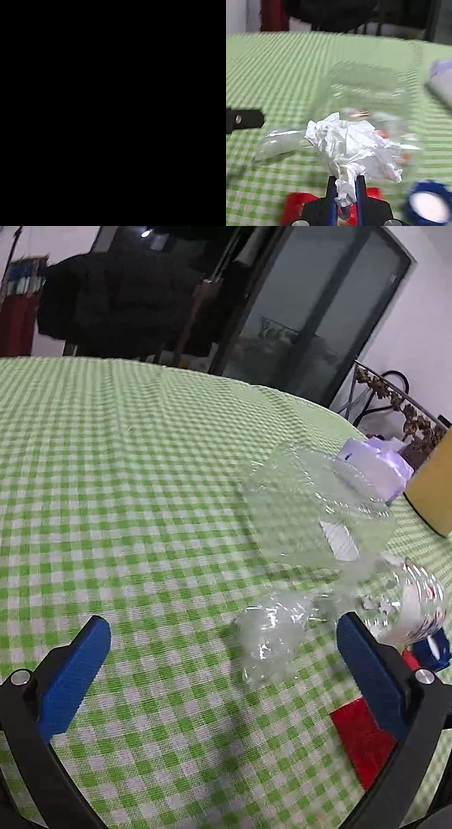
Query: Next, the distance between pixel x=261, y=92 and the blue cap located at x=429, y=205. No need to be exact.
Result: 31 cm
Query: The blue cap located at x=429, y=205 further away than the checked bench located at x=261, y=66?
Result: no
Query: Which one is deeper in the image, pixel x=400, y=216 or pixel x=289, y=94?
Result: pixel x=289, y=94
Query: Would you say pixel x=261, y=92 or the red wrapper located at x=295, y=206 is farther from the camera?
Result: pixel x=261, y=92
Query: Estimate depth: pixel x=230, y=92. No need to be exact.
Result: 37 cm
Query: What is the distance between the red wrapper located at x=295, y=206 and the checked bench located at x=261, y=66, measured point to point? No need to be exact.
Result: 34 cm
Query: Looking at this photo, what's the depth of pixel x=246, y=202? No need to be exact.
Result: 20 cm
Query: Which is nearer in depth, pixel x=249, y=74 or pixel x=315, y=222?
Result: pixel x=315, y=222
